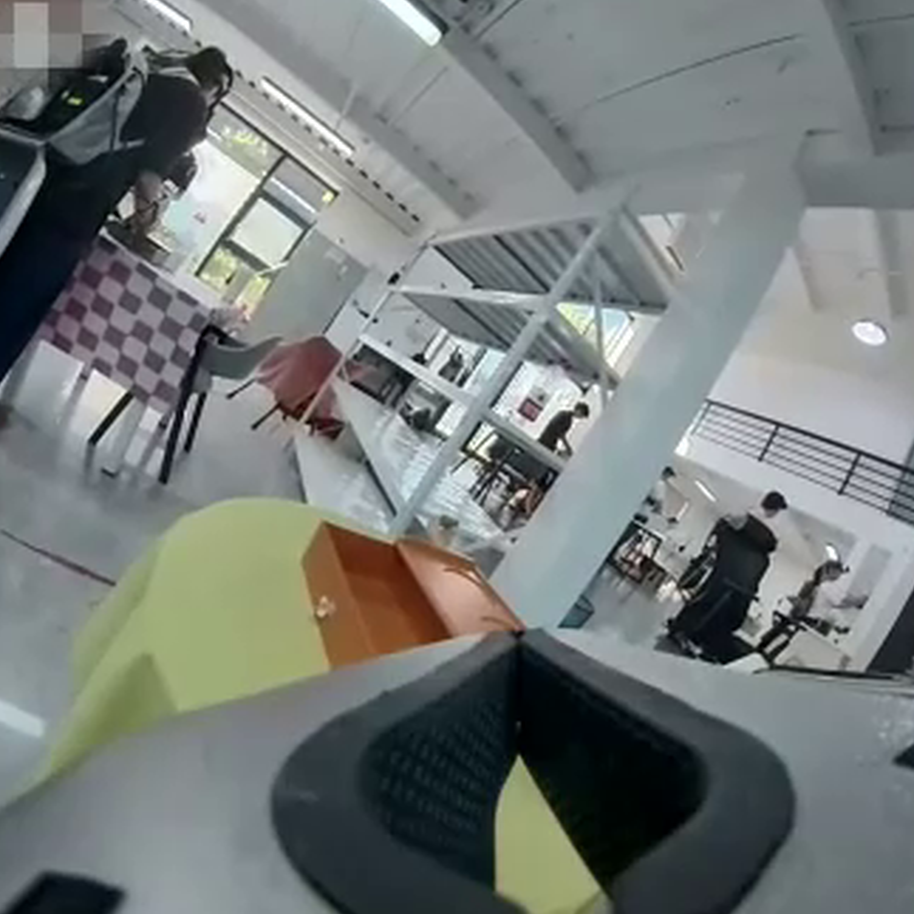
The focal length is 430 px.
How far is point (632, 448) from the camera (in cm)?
152.4
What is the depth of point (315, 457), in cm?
276.9
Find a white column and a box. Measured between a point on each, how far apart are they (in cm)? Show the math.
White column: at (570, 536), depth ≈ 148.9 cm
Box: at (380, 595), depth ≈ 51.1 cm
Offset in the image plane ≈ 44.1 cm
Depth offset = 148.9 - 51.1 = 97.8 cm
Straight-line distance = √(offset in the image plane² + depth offset²) = √(44.1² + 97.8²) = 107.3 cm
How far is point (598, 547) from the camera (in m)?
1.562
